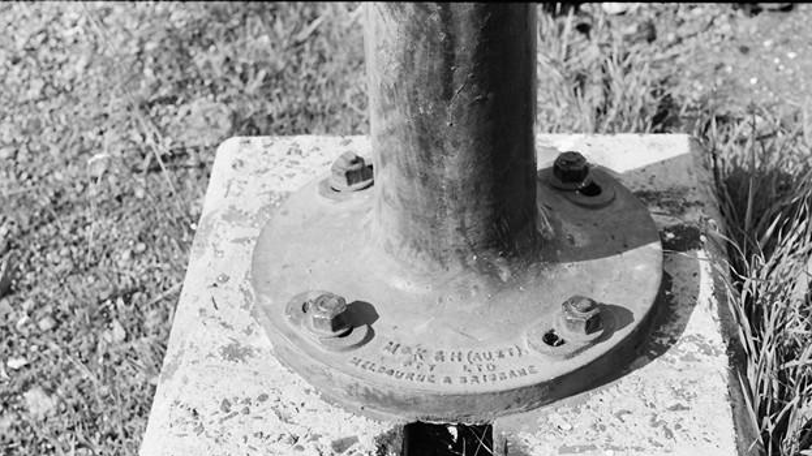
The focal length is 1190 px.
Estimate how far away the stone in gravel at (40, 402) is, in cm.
283.6
